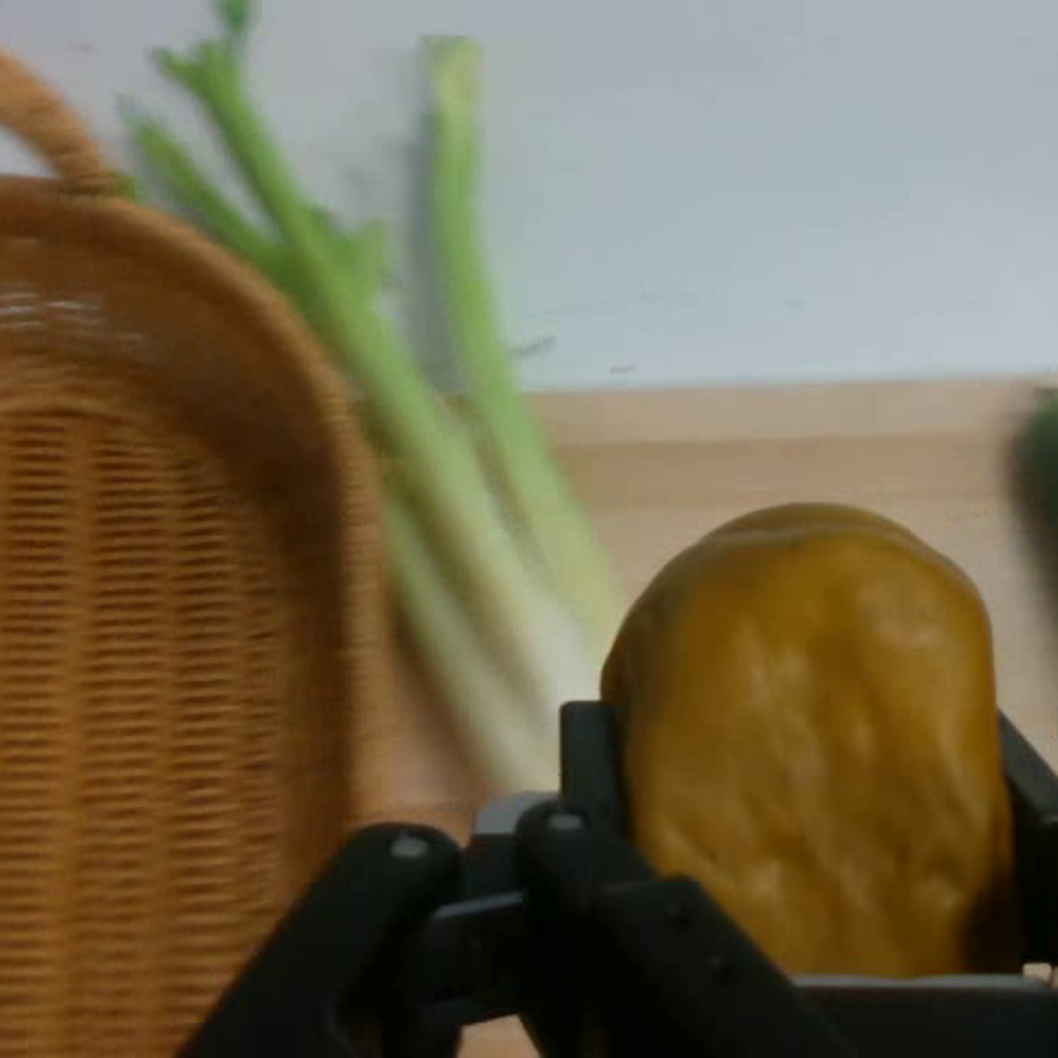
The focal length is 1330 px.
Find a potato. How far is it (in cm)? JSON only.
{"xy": [812, 741], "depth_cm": 14.9}
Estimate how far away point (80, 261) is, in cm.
42.7
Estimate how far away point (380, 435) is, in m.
0.421
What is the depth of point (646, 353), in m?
0.476
